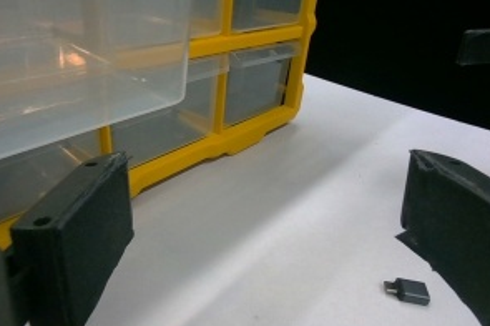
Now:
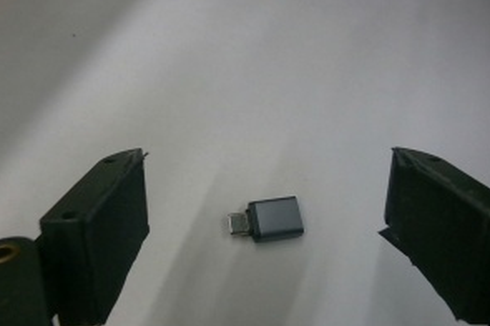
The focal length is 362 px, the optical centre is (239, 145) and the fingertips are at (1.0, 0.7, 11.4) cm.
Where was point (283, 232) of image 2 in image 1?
[417, 297]
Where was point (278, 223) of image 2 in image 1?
[414, 293]
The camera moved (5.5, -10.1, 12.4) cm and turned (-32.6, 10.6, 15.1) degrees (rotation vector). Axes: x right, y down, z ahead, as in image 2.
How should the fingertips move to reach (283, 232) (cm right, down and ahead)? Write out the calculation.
Match in image 1: (417, 297)
Lens distortion: small
Corrected for the turn = (417, 297) rotated by (32.6, -10.6, -15.1) degrees = (338, 43)
Parallax in y = 43 - 232 = -189 px
Pixels from centre = 43 - 145 = -102 px
Depth = (focal length * move down - pixels from centre * move ahead) / parallax = (362 * (-10.1) - (-102) * 12.4) / (-189) = (-3656.2 - (-1264.8)) / (-189) = -2391.4 / (-189) = 12.7 cm
Right of the camera = (x - centre x) * depth / focal length = (283 - 239) * 12.7 / 362 = 1.5 cm
Down from the camera = (y - centre y) * depth / focal length = (232 - 145) * 12.7 / 362 = 3.1 cm
Offset = (right, down, depth) - fingertips = (1.5, 3.1, 12.7) - (1.0, 0.7, 11.4) = (0.5, 2.4, 1.3) cm
Between the fingers? no
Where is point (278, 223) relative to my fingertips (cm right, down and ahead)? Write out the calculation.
Match in image 1: (414, 293)
Lens distortion: small
Corrected for the turn = (414, 293) rotated by (32.6, -10.6, -15.1) degrees = (336, 41)
Parallax in y = 41 - 223 = -182 px
Pixels from centre = 41 - 145 = -104 px
Depth = (focal length * move down - pixels from centre * move ahead) / parallax = (362 * (-10.1) - (-104) * 12.4) / (-182) = (-3656.2 - (-1289.6)) / (-182) = -2366.6 / (-182) = 13.0 cm
Right of the camera = (x - centre x) * depth / focal length = (278 - 239) * 13.0 / 362 = 1.4 cm
Down from the camera = (y - centre y) * depth / focal length = (223 - 145) * 13.0 / 362 = 2.8 cm
Offset = (right, down, depth) - fingertips = (1.4, 2.8, 13.0) - (1.0, 0.7, 11.4) = (0.4, 2.1, 1.6) cm
Between the fingers? no
